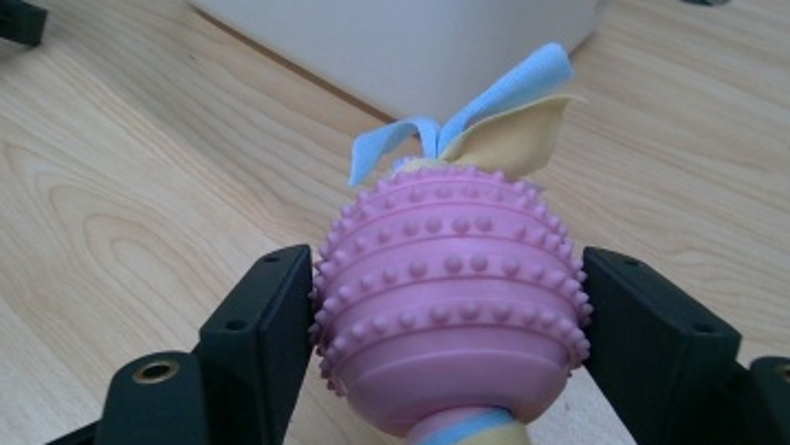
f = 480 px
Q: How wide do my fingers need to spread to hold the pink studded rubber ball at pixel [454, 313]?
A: 4.8 cm
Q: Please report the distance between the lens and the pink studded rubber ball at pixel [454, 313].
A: 7.6 cm
